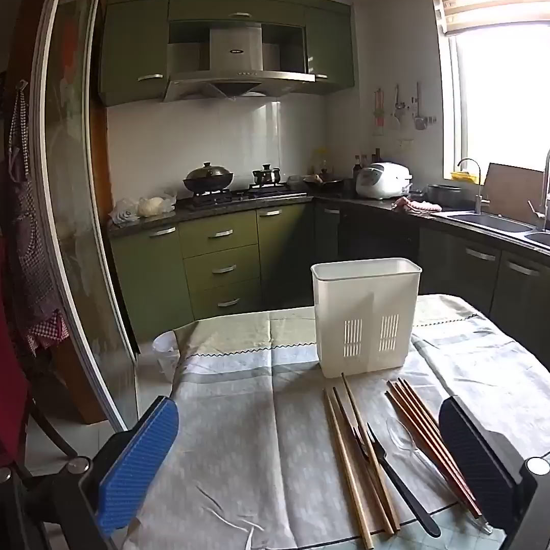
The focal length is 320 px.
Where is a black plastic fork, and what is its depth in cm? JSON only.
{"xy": [397, 482], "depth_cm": 28.6}
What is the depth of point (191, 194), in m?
2.012
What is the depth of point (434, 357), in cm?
48.5
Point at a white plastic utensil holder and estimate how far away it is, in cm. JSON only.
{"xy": [365, 315], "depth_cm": 41.4}
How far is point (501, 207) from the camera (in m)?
1.294
